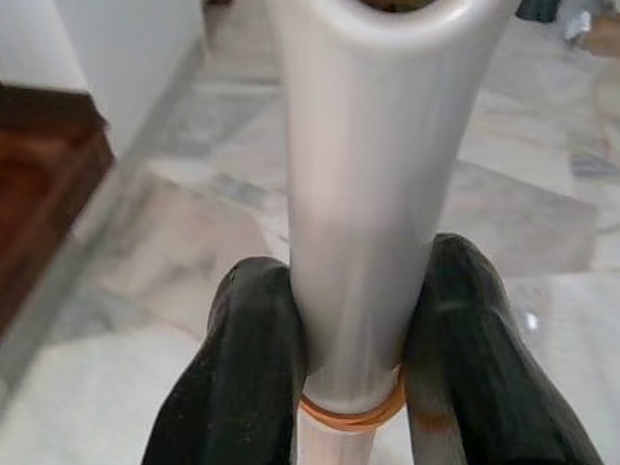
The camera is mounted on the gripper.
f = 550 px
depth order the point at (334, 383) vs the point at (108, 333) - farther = point at (108, 333)
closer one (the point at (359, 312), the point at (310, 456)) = point at (359, 312)
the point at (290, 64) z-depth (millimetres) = 63
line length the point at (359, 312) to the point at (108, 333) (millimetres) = 922
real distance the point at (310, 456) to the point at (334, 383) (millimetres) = 34
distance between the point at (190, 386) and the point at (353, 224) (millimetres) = 28
